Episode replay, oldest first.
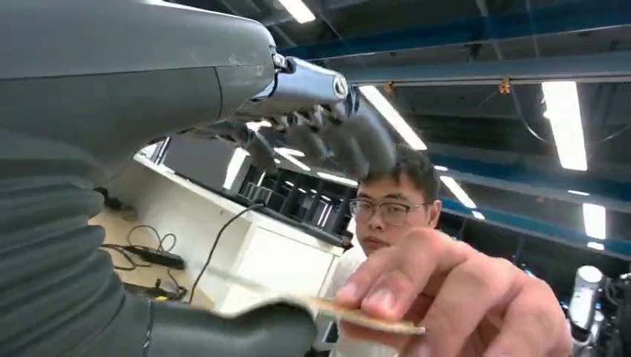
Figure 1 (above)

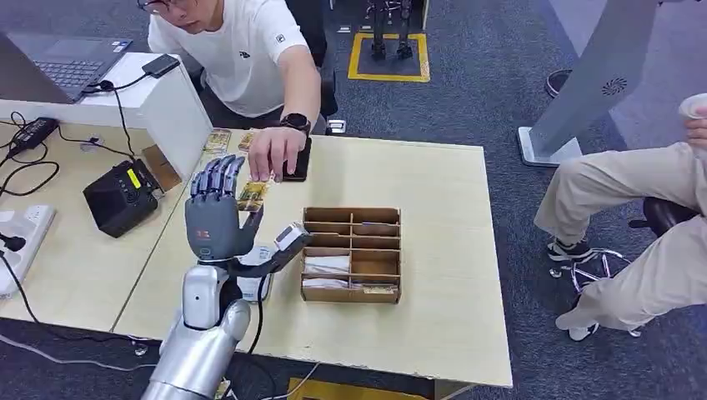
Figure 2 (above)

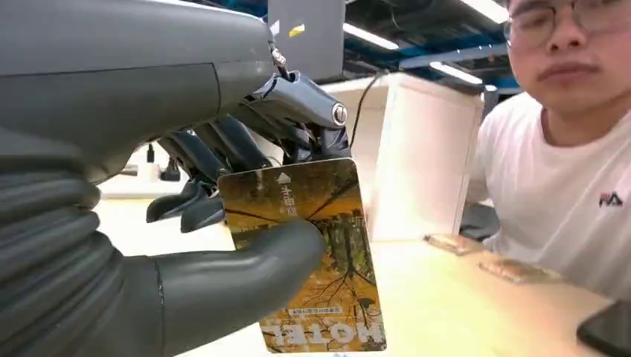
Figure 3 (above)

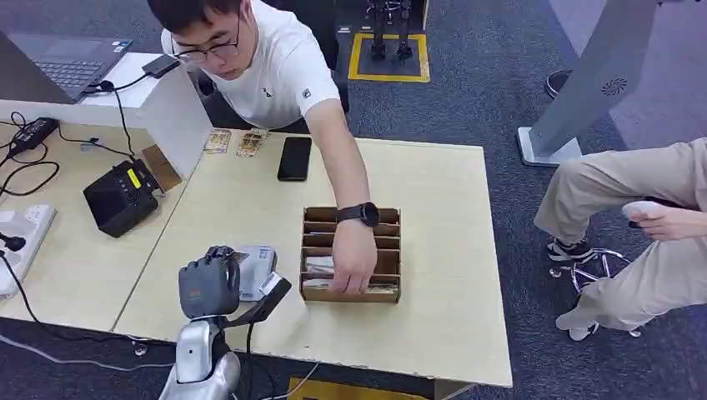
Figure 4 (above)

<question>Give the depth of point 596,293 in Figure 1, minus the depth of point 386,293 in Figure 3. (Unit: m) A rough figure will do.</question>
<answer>1.2 m.</answer>
